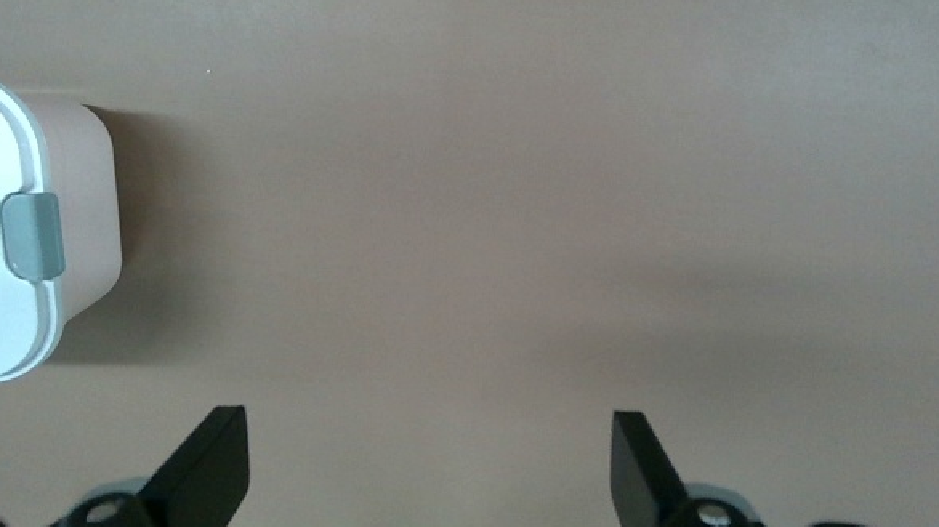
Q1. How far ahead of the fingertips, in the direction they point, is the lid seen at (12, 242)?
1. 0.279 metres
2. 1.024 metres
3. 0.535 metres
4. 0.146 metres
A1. 1.

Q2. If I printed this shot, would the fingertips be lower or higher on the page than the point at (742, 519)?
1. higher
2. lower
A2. 1.

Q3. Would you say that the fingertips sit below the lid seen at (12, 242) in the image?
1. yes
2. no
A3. 1.

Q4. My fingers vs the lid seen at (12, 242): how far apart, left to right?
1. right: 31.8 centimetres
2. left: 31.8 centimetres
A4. 2.

